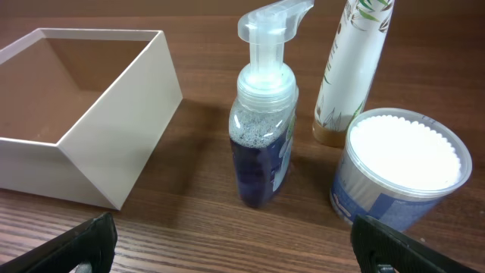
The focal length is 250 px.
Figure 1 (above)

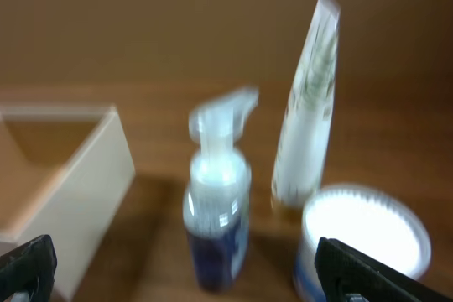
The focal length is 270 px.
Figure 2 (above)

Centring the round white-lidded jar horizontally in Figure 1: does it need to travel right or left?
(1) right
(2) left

(2) left

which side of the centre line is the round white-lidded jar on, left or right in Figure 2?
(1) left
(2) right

(2) right

